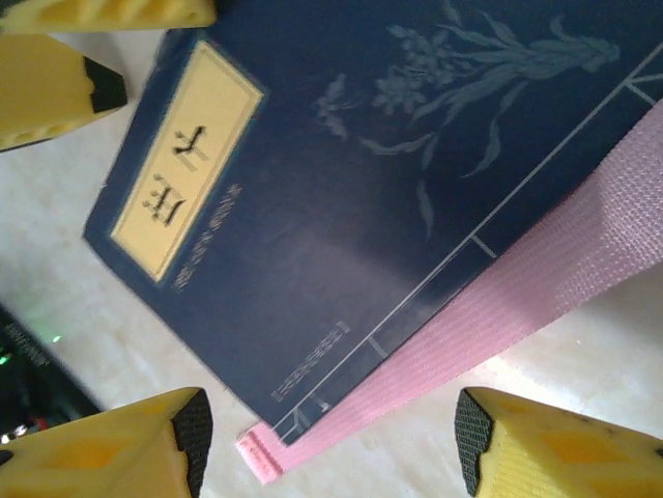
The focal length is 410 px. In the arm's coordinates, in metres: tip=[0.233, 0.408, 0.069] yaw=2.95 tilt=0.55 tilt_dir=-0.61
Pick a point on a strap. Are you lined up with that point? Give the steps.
Strap: pixel (539, 281)
Going straight down, the gripper lands at: (405, 330)
Offset right in the picture ≈ 0.038 m
Offset up in the picture ≈ 0.020 m
Picture right, in the arm's axes = (cos(yaw), sin(yaw)) = (cos(2.95), sin(2.95)) = (-0.982, 0.190)
Picture up, in the arm's axes = (-sin(yaw), cos(yaw)) = (-0.190, -0.982)
Move = offset right × picture right + offset up × picture up = 0.038 × (-0.982, 0.190) + 0.020 × (-0.190, -0.982) = (-0.041, -0.012) m
Target = tip + move = (0.233, 0.408) + (-0.041, -0.012) = (0.192, 0.396) m
Distance to move = √((-0.041)² + (-0.012)²) = 0.043 m
Lined up (within 0.02 m)? 0.043 ≥ 0.02, so no
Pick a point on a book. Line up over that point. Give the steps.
Book: pixel (342, 208)
Going straight down, the gripper lands at: (405, 330)
Offset right in the picture ≈ -0.022 m
Offset up in the picture ≈ 0.040 m
Picture right, in the arm's axes = (cos(yaw), sin(yaw)) = (cos(2.95), sin(2.95)) = (-0.982, 0.190)
Picture up, in the arm's axes = (-sin(yaw), cos(yaw)) = (-0.190, -0.982)
Move = offset right × picture right + offset up × picture up = -0.022 × (-0.982, 0.190) + 0.040 × (-0.190, -0.982) = (0.014, -0.043) m
Target = tip + move = (0.233, 0.408) + (0.014, -0.043) = (0.247, 0.365) m
Distance to move = √(0.014² + (-0.043)²) = 0.045 m
Lined up to begin with (within 0.02 m)? 0.045 ≥ 0.02, so no
